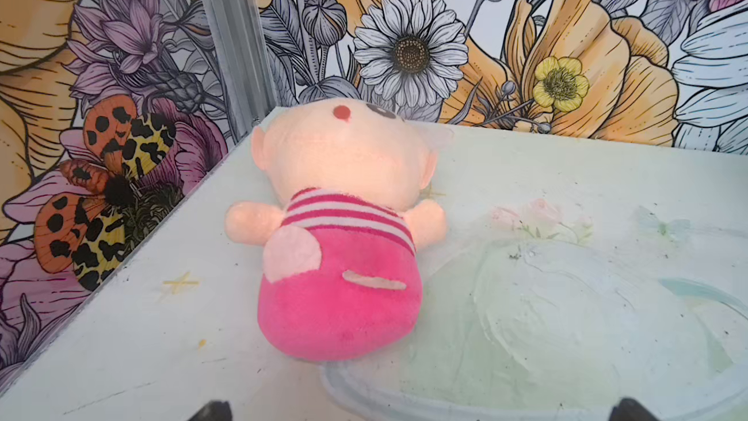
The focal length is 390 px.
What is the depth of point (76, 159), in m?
0.280
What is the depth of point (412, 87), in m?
0.447
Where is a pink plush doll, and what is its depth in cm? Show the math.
Location: (346, 162)
Edges: (294, 356), (373, 106)
Apparent size = sqrt((373 - 294)^2 + (356 - 106)^2) = 262 px
Actual size: about 14.8 cm
Depth = focal length * actual size / apparent size = 390 * 14.8 / 262 = 22.0 cm
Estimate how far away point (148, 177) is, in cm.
34.3
